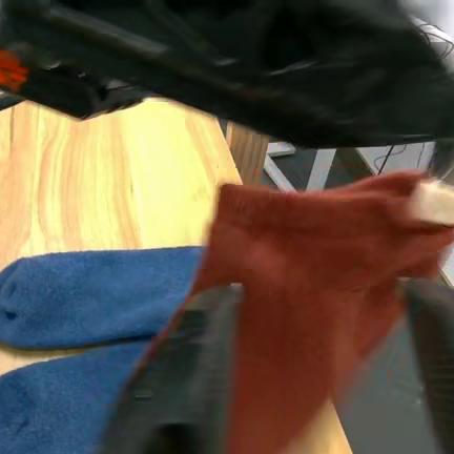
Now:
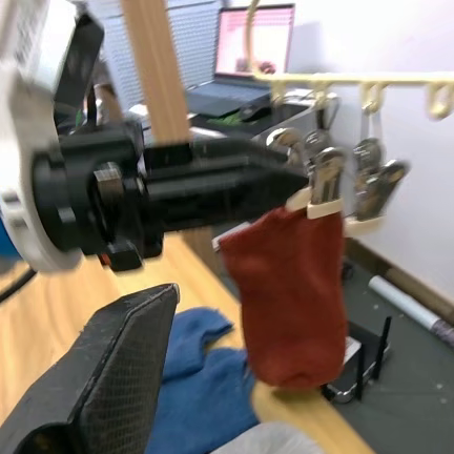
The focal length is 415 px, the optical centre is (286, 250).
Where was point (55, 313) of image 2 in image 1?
[46, 184]
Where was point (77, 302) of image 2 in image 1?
[78, 180]
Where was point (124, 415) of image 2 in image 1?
on the gripper
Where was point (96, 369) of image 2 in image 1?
on the gripper
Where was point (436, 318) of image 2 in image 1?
hidden
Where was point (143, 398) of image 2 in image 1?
on the gripper
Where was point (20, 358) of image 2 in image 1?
out of view
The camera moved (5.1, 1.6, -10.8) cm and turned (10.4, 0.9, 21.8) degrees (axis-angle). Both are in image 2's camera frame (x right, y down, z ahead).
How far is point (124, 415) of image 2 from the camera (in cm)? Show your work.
Match in image 1: it moves with the camera, so can't triangulate
Depth: about 7.1 cm
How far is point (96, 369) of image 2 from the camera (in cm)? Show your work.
Match in image 1: it moves with the camera, so can't triangulate
Depth: about 6.5 cm
